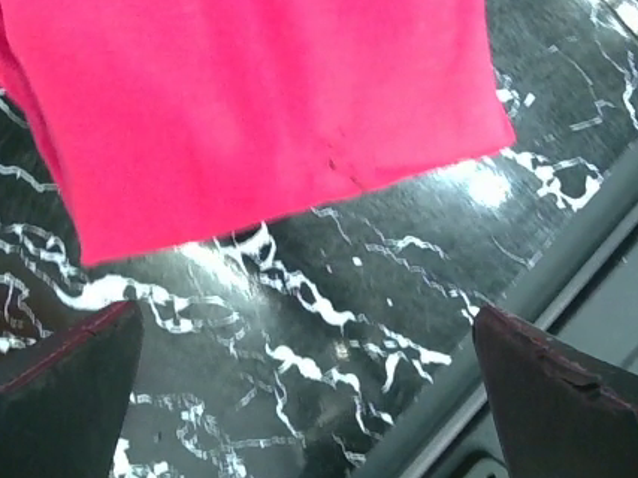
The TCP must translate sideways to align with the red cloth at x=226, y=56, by 4 centimetres left.
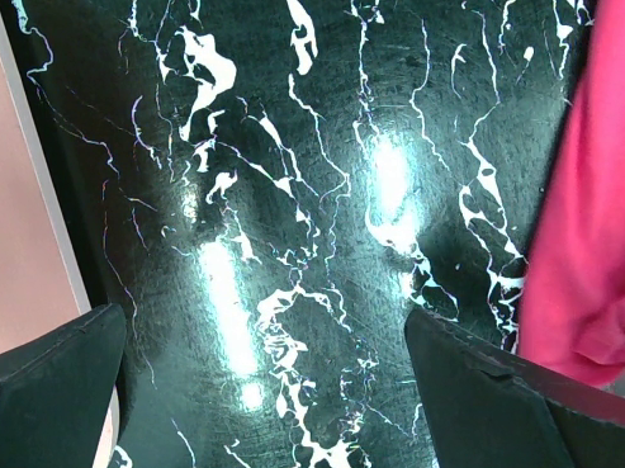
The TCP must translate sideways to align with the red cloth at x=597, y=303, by 19 centimetres right.
